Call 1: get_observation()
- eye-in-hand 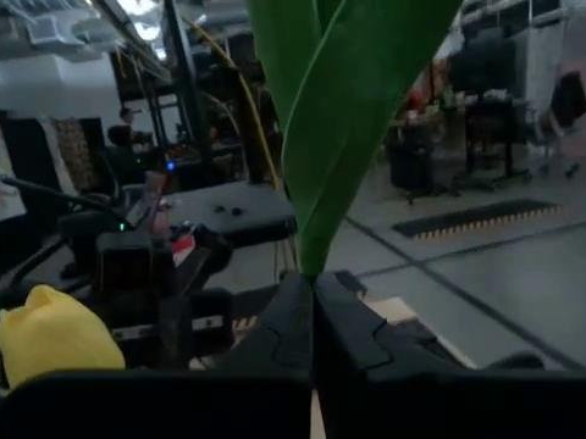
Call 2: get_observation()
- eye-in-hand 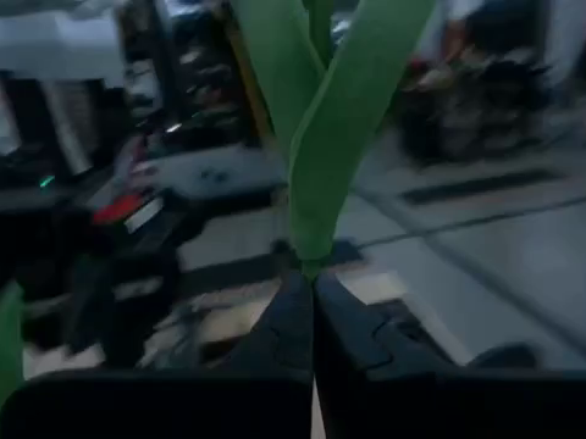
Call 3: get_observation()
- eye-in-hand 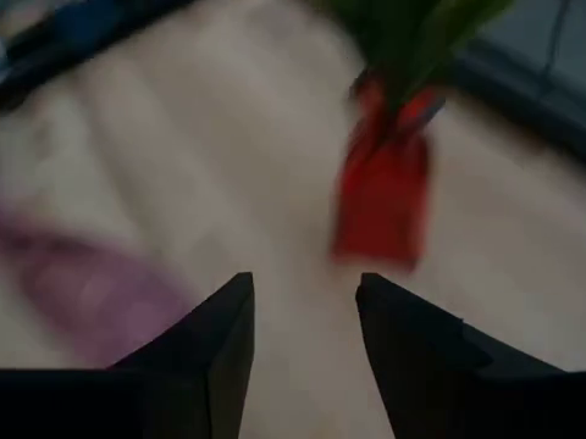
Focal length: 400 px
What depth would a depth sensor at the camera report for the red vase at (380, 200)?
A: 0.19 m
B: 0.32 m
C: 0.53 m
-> A
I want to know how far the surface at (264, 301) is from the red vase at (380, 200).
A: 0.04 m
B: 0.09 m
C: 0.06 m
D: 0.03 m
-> B
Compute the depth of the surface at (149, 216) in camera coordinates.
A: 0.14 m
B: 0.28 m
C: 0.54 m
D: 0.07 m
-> B
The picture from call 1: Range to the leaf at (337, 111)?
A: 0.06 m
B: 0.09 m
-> B
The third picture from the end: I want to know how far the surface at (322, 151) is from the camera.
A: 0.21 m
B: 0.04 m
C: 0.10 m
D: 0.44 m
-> C
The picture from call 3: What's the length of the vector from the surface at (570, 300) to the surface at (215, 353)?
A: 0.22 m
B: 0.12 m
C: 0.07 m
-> A
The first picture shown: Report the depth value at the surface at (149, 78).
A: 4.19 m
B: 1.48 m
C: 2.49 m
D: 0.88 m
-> A
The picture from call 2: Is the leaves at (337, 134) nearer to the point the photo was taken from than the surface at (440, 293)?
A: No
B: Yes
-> B
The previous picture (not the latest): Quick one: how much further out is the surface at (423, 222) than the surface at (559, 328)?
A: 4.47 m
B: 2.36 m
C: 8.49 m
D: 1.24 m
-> D
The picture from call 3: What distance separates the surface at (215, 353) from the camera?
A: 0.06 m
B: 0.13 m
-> A
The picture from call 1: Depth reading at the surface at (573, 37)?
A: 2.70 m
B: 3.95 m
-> B
